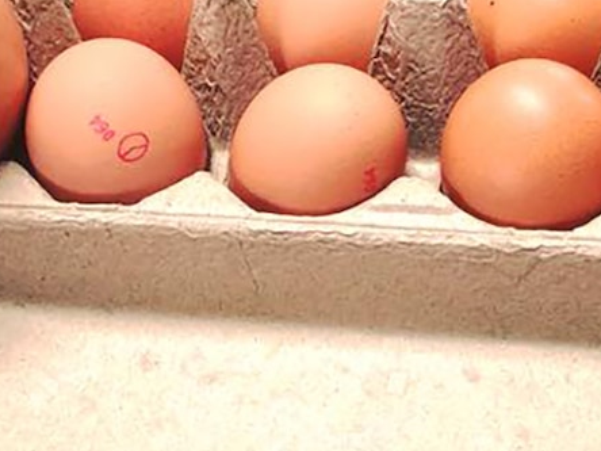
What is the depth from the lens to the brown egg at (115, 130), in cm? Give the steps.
Edges: (24, 126), (204, 126)
True size across the line of sight ≈ 4.5 cm
Apparent size = 204 - 24 = 180 px
Focal length ≈ 1420 px
Distance from the camera = focal length * true size / apparent size = 1420 * 4.5 / 180 = 35.5 cm
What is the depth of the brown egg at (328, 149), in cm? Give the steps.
Edges: (230, 140), (407, 140)
True size across the line of sight ≈ 4.3 cm
Apparent size = 407 - 230 = 177 px
Distance from the camera = focal length * true size / apparent size = 1420 * 4.3 / 177 = 34.5 cm
